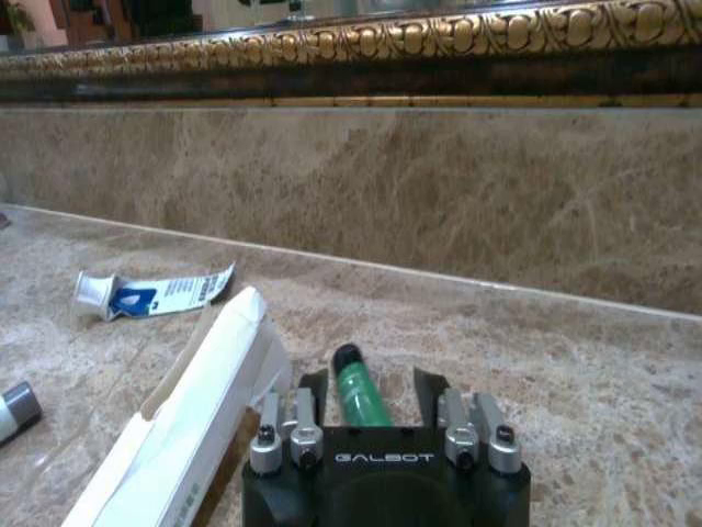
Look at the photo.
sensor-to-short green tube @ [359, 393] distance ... 23.2 cm
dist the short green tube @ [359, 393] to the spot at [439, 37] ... 21.2 cm
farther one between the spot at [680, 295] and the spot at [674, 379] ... the spot at [680, 295]
